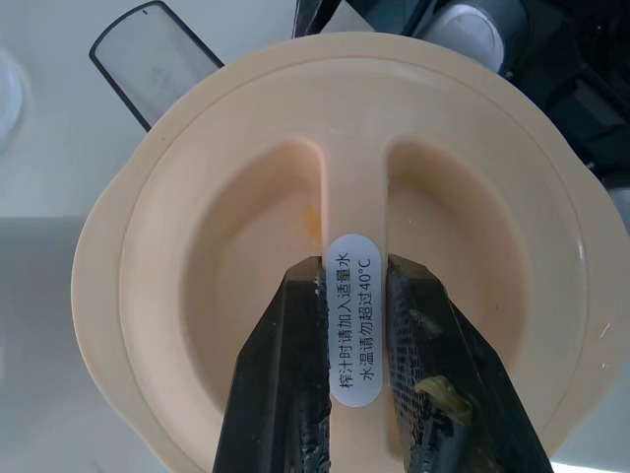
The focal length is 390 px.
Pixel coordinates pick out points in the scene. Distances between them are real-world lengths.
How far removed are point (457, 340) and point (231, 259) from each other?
0.219ft

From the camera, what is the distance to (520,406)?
5.9 cm

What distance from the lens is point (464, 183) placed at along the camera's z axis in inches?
4.09

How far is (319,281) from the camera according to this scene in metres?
0.083

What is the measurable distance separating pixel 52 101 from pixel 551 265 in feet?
1.187

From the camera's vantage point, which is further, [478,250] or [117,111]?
[117,111]

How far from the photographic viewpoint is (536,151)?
0.327 feet

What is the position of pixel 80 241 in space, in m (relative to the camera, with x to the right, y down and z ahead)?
(-0.058, 0.001, 0.097)

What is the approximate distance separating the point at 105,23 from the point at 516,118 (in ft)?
1.090

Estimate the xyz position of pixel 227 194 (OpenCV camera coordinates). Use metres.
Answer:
(-0.021, -0.011, 0.102)

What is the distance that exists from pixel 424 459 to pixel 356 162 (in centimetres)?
6.5

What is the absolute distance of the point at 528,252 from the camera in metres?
0.099

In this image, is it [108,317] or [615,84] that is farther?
[615,84]

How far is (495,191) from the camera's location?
0.330 ft

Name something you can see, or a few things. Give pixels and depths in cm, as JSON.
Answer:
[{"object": "lid", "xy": [196, 246], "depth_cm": 10.0}]

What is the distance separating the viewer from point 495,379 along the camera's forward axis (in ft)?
0.201

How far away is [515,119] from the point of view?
10.0 cm

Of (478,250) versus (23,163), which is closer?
(478,250)
